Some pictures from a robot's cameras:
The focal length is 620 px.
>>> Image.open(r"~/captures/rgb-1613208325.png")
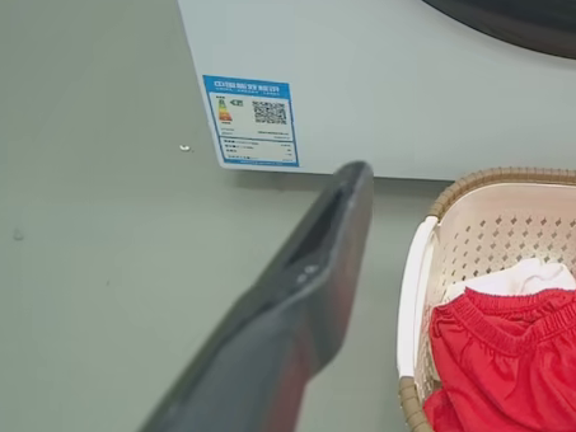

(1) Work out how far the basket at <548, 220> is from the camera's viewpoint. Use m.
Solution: It's 0.47 metres away.
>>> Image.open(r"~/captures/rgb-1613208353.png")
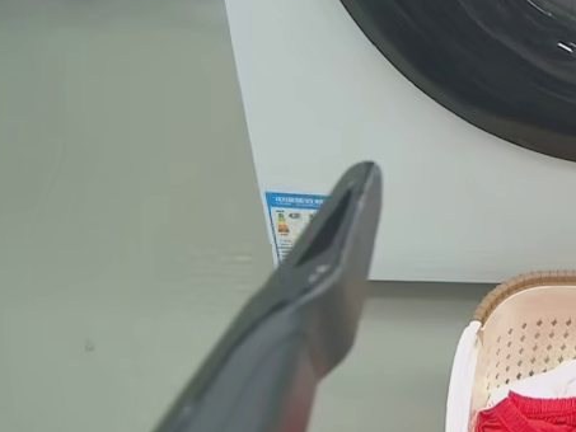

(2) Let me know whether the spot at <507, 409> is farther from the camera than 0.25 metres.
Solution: yes
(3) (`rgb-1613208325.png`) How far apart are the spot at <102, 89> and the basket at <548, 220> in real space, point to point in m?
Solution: Approximately 0.52 metres.
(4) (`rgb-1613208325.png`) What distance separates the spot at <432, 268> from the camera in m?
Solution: The spot at <432, 268> sits about 0.45 metres away.
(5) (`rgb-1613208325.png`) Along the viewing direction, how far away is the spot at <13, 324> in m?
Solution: Approximately 0.59 metres.
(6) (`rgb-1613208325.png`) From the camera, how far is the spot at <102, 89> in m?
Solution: Somewhere near 0.77 metres.
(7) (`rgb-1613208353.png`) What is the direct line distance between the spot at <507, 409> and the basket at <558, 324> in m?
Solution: Roughly 0.08 metres.
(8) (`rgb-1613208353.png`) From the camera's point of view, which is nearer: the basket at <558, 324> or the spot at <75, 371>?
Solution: It's the basket at <558, 324>.
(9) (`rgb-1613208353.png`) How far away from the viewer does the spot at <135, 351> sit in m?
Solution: Somewhere near 0.67 metres.
